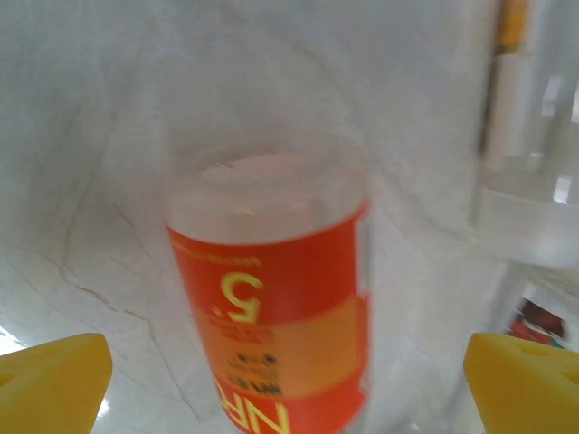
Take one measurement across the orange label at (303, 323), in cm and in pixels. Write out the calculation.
Real span ≈ 4.9 cm
Edge pixels: (201, 336), (368, 316)
Span in pixels = sqrt((368 - 201)^2 + (336 - 316)^2) = 168 px
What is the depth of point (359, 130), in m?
0.153
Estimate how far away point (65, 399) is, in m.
0.075
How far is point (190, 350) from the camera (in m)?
0.146
